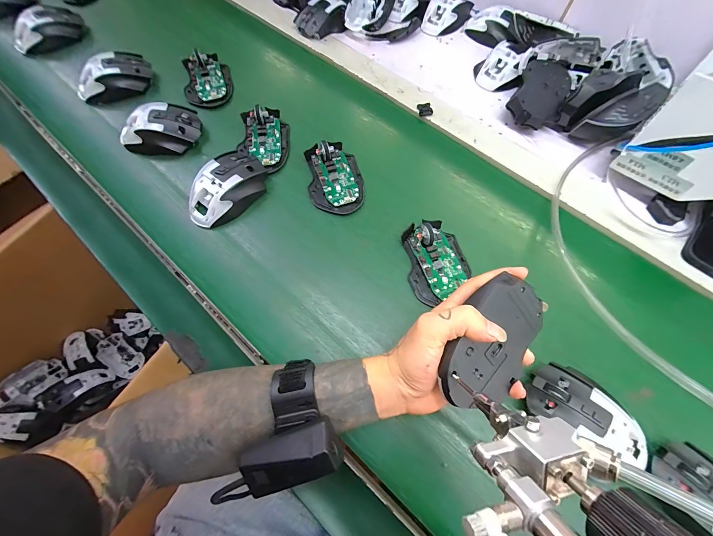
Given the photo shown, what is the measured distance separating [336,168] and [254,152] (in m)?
0.121

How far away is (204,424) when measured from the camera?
0.237 m

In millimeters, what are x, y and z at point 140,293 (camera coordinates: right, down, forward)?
(-253, 30, 356)

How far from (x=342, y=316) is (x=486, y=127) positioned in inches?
14.26

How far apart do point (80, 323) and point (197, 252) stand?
0.562m

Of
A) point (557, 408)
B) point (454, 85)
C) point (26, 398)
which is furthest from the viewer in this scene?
point (26, 398)

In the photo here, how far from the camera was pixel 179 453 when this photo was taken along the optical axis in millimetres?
232

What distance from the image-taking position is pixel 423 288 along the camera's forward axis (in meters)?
0.361

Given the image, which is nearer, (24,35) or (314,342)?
(314,342)

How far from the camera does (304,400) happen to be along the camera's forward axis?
0.795 feet

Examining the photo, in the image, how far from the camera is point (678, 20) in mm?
419

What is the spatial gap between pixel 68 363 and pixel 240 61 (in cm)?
72.8

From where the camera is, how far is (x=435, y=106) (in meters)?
0.477

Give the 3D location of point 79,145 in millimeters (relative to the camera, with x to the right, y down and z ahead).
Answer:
(-473, -209, 521)

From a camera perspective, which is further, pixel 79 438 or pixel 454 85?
pixel 454 85

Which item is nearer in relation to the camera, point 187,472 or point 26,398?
point 187,472

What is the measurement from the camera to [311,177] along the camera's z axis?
1.396 feet

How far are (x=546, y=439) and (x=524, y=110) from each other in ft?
1.438

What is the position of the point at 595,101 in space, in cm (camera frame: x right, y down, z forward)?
(31.8, -22.2, 40.6)

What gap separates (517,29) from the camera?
496 mm

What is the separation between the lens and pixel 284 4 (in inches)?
23.22

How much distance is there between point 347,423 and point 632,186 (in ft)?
1.563

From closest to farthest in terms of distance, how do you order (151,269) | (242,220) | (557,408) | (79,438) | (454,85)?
(79,438), (557,408), (151,269), (242,220), (454,85)
